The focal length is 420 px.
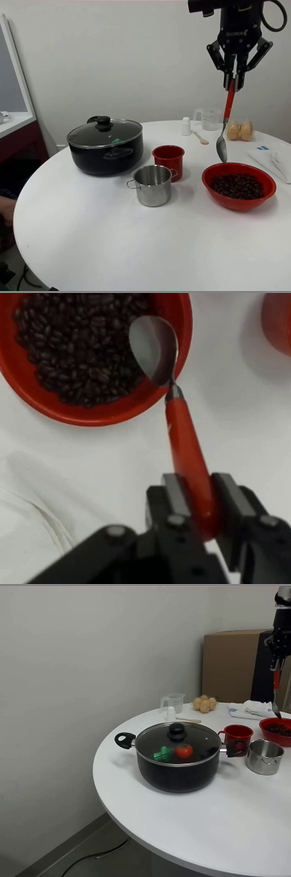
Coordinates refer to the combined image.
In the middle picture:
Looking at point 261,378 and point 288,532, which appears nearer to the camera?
point 288,532

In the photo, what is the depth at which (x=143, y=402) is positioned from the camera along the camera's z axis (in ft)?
1.183

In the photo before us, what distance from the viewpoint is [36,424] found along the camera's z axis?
0.416 meters

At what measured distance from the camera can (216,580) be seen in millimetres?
95

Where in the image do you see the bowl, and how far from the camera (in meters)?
(89,415), 0.364 meters

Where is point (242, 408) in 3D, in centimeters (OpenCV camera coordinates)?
(9.6, -2.9, 42.6)

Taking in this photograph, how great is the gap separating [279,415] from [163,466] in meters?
0.127

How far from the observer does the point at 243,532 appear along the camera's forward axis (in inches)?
4.98

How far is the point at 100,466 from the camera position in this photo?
17.24 inches

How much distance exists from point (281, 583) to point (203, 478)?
0.069 metres

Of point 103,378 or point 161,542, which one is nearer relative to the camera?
point 161,542

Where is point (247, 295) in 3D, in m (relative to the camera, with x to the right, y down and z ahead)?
(0.091, -0.127, 0.388)

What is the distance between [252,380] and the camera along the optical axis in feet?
1.363

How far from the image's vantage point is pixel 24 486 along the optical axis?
417mm

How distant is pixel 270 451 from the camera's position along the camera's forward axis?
44.6 cm

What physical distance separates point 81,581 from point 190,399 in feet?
1.093

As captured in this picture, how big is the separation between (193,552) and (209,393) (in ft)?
1.060

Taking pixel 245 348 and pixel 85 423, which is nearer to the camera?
pixel 85 423
